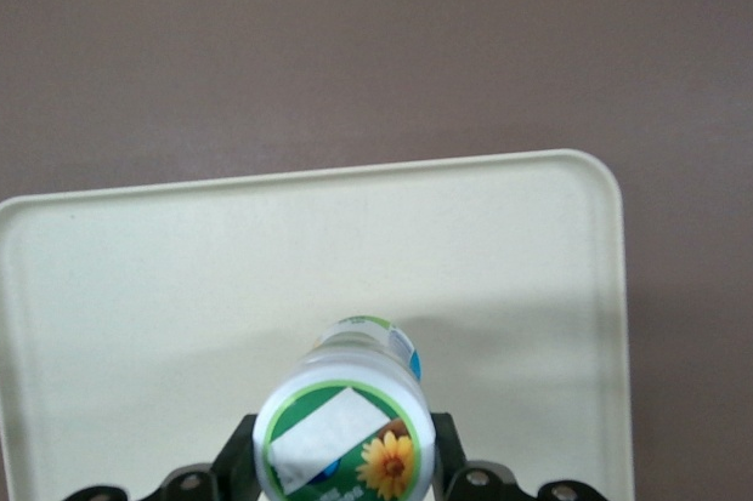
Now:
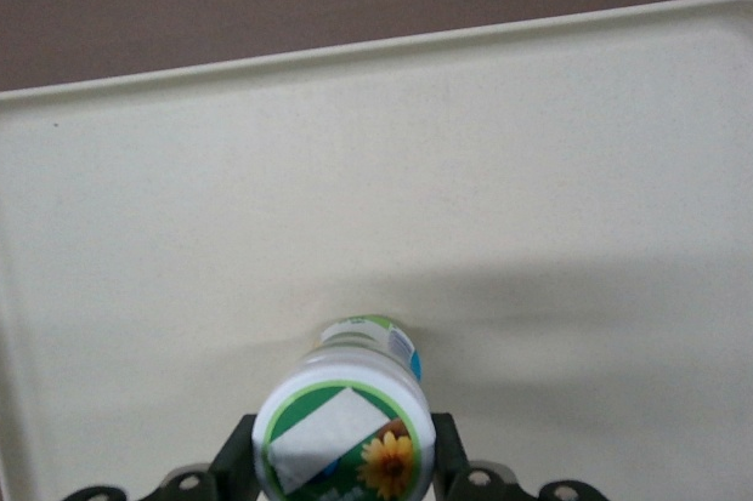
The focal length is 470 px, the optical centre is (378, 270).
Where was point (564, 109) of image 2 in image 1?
[450, 220]
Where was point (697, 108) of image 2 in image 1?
[544, 223]
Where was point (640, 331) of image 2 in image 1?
[508, 382]
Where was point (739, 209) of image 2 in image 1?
[575, 294]
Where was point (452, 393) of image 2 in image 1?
hidden
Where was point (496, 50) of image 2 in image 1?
[402, 177]
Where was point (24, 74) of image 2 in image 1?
[51, 179]
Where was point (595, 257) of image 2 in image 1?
[474, 327]
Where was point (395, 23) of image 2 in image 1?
[330, 154]
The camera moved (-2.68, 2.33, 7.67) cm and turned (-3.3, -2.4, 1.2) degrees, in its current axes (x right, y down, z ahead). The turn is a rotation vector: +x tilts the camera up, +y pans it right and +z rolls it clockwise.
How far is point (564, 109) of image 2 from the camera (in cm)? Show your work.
Match in image 1: (450, 220)
Lens distortion: small
With the camera's turn undone = (450, 220) rotated by (3.3, 2.4, -1.2) degrees = (470, 190)
Shift in x = 470 - 564 = -94 px
Pixels from centre = 470 - 378 = 92 px
Depth = (focal length * move right - pixels from centre * move ahead) / shift = (470 * (-2.68) - 92 * 7.67) / (-94) = (-1259.6 - 705.64) / (-94) = -1965.24 / (-94) = 20.9 cm
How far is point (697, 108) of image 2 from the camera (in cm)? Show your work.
Match in image 1: (544, 223)
Lens distortion: small
With the camera's turn undone = (544, 223) rotated by (3.3, 2.4, -1.2) degrees = (567, 191)
Shift in x = 567 - 697 = -130 px
Pixels from centre = 567 - 378 = 189 px
Depth = (focal length * move right - pixels from centre * move ahead) / shift = (470 * (-2.68) - 189 * 7.67) / (-130) = (-1259.6 - 1449.63) / (-130) = -2709.23 / (-130) = 20.8 cm
